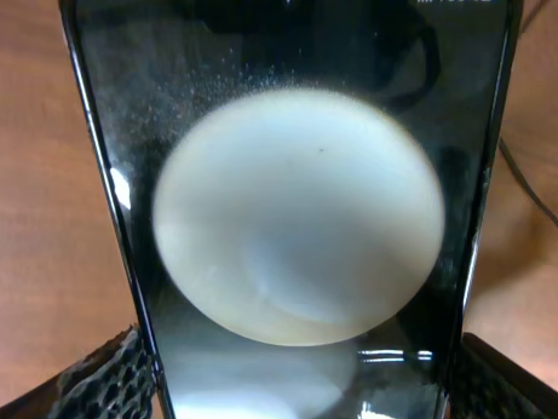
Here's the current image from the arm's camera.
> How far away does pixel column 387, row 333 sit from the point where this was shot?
Looks like 9.1 cm.
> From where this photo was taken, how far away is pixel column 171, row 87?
Roughly 7.3 cm.
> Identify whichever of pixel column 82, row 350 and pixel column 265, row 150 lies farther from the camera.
Probably pixel column 82, row 350.
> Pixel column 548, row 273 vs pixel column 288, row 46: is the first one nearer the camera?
no
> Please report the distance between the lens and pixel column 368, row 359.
9.4 cm, roughly.
